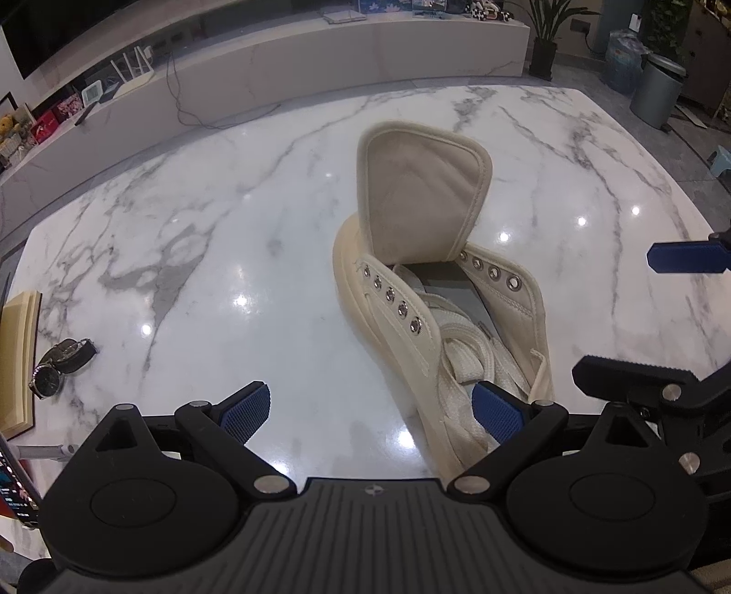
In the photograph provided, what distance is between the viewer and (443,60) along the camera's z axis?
48.05 inches

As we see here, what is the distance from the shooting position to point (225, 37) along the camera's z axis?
3.577 ft

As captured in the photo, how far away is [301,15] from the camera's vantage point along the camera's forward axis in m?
1.176

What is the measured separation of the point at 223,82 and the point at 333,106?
3.331 ft

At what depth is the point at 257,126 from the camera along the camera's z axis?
446 millimetres

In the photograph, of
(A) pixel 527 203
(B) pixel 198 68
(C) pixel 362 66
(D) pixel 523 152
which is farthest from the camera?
(C) pixel 362 66

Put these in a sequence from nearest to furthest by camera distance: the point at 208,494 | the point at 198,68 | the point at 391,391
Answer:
the point at 208,494 < the point at 391,391 < the point at 198,68

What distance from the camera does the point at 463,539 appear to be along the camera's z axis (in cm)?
4.5

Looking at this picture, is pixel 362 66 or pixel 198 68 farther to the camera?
pixel 362 66

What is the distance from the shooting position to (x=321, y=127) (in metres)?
0.428

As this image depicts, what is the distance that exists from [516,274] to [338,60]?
4.542ft

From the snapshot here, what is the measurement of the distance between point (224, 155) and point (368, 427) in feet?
1.323

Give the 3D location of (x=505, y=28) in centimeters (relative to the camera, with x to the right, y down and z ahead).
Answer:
(60.9, -126.1, 108.4)

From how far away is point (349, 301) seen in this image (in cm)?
27.8

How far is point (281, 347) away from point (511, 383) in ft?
0.590

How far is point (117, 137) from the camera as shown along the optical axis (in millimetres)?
1062

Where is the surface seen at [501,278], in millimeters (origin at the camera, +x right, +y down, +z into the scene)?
(80, -16, 198)

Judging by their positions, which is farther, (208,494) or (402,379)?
(402,379)

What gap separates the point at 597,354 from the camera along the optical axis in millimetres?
253

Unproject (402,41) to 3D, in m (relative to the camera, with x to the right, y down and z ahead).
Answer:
(0.129, -1.097, 1.111)

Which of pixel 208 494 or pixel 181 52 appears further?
pixel 181 52

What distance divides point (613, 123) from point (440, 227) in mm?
557

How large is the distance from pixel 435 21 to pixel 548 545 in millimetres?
1596
